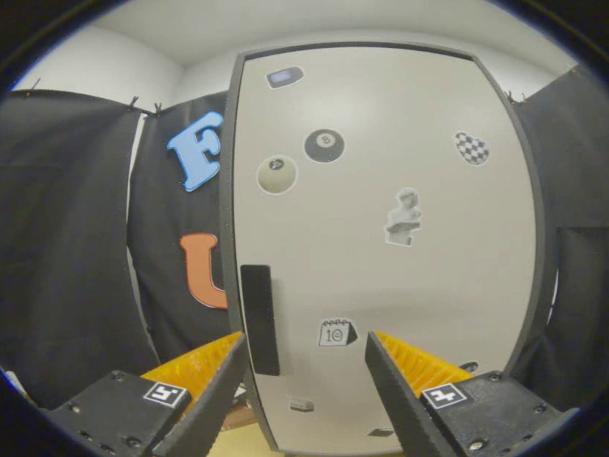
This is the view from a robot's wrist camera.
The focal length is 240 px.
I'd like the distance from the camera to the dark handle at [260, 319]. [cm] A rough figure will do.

Roughly 24 centimeters.

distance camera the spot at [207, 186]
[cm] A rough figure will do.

It's roughly 86 centimeters from the lens.

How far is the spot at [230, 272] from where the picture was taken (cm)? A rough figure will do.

That's 26 centimeters.

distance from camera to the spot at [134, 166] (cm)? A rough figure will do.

Estimated at 92 centimeters.

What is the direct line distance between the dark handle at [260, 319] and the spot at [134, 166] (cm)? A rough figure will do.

I'd say 113 centimeters.

